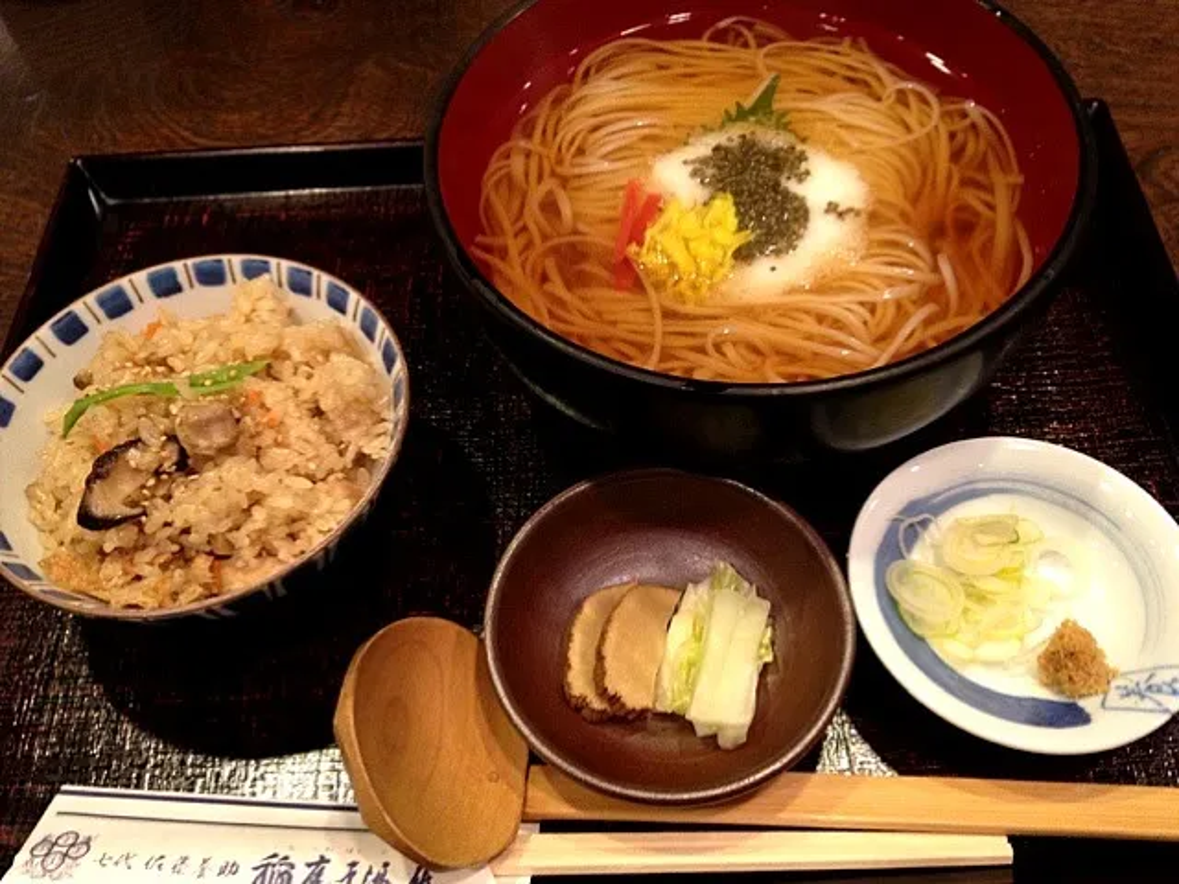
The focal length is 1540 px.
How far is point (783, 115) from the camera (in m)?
0.477
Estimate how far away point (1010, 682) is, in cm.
39.5
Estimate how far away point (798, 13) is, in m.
0.494
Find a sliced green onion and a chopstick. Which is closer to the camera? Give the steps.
Sliced green onion: pixel (166, 389), depth ≈ 42.7 cm
Chopstick: pixel (743, 853), depth ≈ 37.7 cm
Compare the depths: 37.7 < 42.7
Closer to the camera: chopstick
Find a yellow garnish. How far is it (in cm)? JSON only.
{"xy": [691, 247], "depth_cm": 43.9}
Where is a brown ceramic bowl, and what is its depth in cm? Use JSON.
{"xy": [677, 558], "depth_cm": 43.0}
